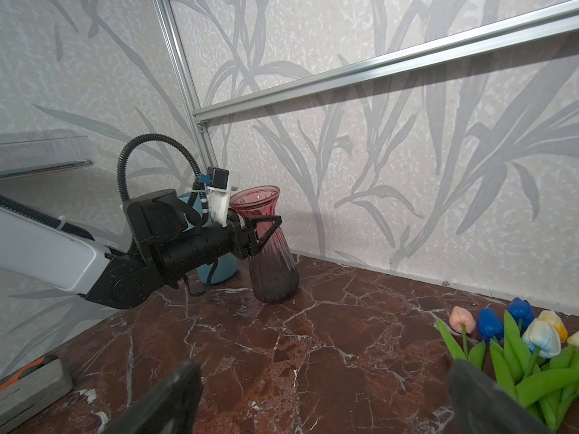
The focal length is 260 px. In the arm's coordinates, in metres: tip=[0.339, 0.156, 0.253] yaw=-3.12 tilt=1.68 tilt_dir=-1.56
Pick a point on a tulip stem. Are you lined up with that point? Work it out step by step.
Tulip stem: pixel (534, 356)
Spot straight below the gripper: below the image
Gap right in the image ≈ 0.235 m
Gap up in the image ≈ 0.168 m
Image right, in the arm's axes = (cos(yaw), sin(yaw)) = (cos(-3.12), sin(-3.12)) = (-1.000, -0.022)
Image up, in the arm's axes = (-sin(yaw), cos(yaw)) = (0.022, -1.000)
Move = gap right × image right + gap up × image up = 0.235 × (-1.000, -0.022) + 0.168 × (0.022, -1.000) = (-0.231, -0.173) m
Target = tip + move = (0.339, 0.156) + (-0.231, -0.173) = (0.108, -0.017) m
Length of the move = √((-0.231)² + (-0.173)²) = 0.289 m
Lined up (within 0.02 m)? 0.289 ≥ 0.02, so no
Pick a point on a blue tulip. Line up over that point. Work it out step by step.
Blue tulip: pixel (489, 323)
Spot straight below the gripper: below the image
Gap right in the image ≈ 0.217 m
Gap up in the image ≈ 0.229 m
Image right, in the arm's axes = (cos(yaw), sin(yaw)) = (cos(-3.12), sin(-3.12)) = (-1.000, -0.022)
Image up, in the arm's axes = (-sin(yaw), cos(yaw)) = (0.022, -1.000)
Move = gap right × image right + gap up × image up = 0.217 × (-1.000, -0.022) + 0.229 × (0.022, -1.000) = (-0.212, -0.234) m
Target = tip + move = (0.339, 0.156) + (-0.212, -0.234) = (0.127, -0.078) m
Length of the move = √((-0.212)² + (-0.234)²) = 0.316 m
Lined up before moving (within 0.02 m)? 0.316 ≥ 0.02, so no
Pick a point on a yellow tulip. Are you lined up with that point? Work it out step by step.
Yellow tulip: pixel (547, 315)
Spot straight below the gripper: below the image
Gap right in the image ≈ 0.292 m
Gap up in the image ≈ 0.220 m
Image right, in the arm's axes = (cos(yaw), sin(yaw)) = (cos(-3.12), sin(-3.12)) = (-1.000, -0.022)
Image up, in the arm's axes = (-sin(yaw), cos(yaw)) = (0.022, -1.000)
Move = gap right × image right + gap up × image up = 0.292 × (-1.000, -0.022) + 0.220 × (0.022, -1.000) = (-0.287, -0.226) m
Target = tip + move = (0.339, 0.156) + (-0.287, -0.226) = (0.052, -0.070) m
Length of the move = √((-0.287)² + (-0.226)²) = 0.365 m
Lined up (within 0.02 m)? 0.365 ≥ 0.02, so no
